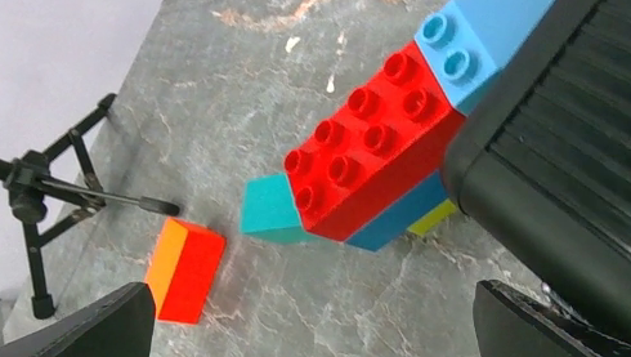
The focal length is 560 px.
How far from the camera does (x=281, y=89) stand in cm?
30.3

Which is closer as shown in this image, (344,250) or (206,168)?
(344,250)

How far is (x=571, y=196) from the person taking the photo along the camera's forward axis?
10.9cm

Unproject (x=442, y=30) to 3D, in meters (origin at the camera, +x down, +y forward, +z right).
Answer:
(-0.042, 0.163, 0.036)

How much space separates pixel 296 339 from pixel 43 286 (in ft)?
0.911

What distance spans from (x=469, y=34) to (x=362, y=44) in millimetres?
111

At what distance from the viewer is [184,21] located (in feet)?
1.345

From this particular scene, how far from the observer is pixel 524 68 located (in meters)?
0.124

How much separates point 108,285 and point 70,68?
23.0cm

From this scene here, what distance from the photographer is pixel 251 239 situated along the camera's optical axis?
0.936 feet

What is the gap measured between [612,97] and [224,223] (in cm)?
22.7

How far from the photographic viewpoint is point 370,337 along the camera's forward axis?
21.4cm

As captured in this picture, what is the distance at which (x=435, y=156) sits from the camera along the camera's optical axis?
0.173 meters

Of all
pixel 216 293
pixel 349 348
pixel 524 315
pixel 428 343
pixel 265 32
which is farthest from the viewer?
pixel 265 32

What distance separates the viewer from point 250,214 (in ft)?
0.820

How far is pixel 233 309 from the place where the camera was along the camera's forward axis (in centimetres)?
28.0

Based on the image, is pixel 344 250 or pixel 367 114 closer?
pixel 367 114

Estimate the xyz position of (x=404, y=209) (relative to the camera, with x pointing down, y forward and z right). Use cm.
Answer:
(1.1, 19.3, 3.1)

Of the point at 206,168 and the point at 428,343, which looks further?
the point at 206,168

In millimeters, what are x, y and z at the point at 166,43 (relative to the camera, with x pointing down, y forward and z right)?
(-99, 422, -110)

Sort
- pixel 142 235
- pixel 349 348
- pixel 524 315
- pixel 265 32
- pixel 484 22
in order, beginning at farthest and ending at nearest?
pixel 142 235 → pixel 265 32 → pixel 349 348 → pixel 484 22 → pixel 524 315

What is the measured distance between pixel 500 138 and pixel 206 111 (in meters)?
0.256
